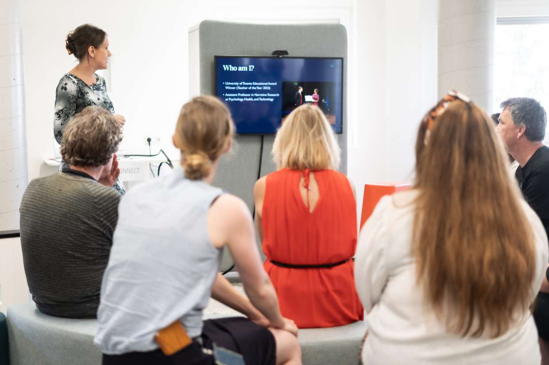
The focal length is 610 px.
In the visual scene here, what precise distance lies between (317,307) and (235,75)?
5.63ft

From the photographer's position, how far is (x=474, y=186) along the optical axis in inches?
55.9

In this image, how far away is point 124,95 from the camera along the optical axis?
20.4ft

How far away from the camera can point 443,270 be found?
1.41m

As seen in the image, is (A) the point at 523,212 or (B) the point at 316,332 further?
(B) the point at 316,332

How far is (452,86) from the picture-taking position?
15.8 feet

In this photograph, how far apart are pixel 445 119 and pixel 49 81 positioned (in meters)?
5.35

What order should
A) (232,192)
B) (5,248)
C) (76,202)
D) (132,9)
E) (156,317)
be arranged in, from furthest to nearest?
(132,9), (232,192), (5,248), (76,202), (156,317)

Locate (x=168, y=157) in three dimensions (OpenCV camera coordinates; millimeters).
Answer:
(-1059, -253, 6082)

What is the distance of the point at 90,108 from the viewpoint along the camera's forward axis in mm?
2406

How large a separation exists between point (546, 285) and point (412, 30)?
4.29 meters

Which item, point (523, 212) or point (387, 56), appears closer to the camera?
point (523, 212)

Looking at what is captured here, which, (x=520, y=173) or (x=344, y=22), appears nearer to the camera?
(x=520, y=173)

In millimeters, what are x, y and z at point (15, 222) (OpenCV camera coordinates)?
(-1904, 298, 4500)

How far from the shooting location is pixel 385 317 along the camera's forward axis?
1.55m

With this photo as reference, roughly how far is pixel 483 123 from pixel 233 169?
2.41 meters

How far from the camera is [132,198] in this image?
1.55m

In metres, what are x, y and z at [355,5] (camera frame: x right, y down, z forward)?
(0.86, -1.88, 6.48)

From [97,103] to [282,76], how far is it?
111 centimetres

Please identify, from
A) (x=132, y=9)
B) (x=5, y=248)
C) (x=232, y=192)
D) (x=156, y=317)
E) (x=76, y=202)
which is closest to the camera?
(x=156, y=317)

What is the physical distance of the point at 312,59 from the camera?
12.2ft

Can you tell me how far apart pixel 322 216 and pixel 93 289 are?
88 centimetres

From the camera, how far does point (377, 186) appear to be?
347cm
